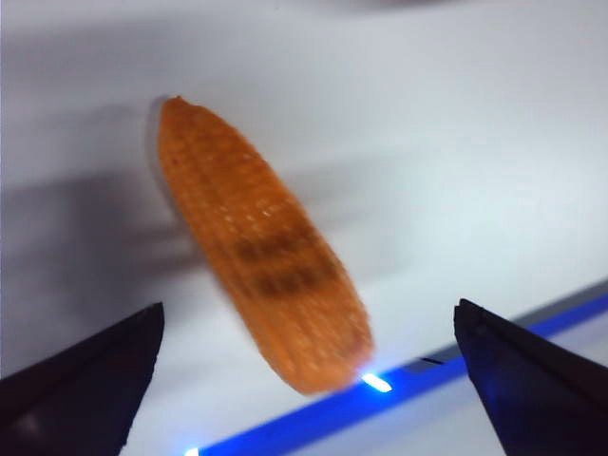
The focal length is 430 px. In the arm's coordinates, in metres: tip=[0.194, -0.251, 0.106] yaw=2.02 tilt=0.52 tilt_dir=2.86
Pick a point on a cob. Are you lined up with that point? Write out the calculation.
Cob: pixel (261, 271)
Where the gripper would land: (284, 303)
Gap right in the image ≈ -0.007 m
Gap up in the image ≈ 0.012 m
Image right, in the arm's axes = (cos(yaw), sin(yaw)) = (cos(2.02), sin(2.02)) = (-0.434, 0.901)
Image up, in the arm's axes = (-sin(yaw), cos(yaw)) = (-0.901, -0.434)
Move = gap right * image right + gap up * image up = -0.007 * (-0.434, 0.901) + 0.012 * (-0.901, -0.434) = (-0.008, -0.012) m
Target = tip + move = (0.194, -0.251) + (-0.008, -0.012) = (0.186, -0.263) m
Distance to move = sqrt((-0.008)^2 + (-0.012)^2) = 0.014 m
Lined up (within 0.02 m)? 0.014 < 0.02, so yes
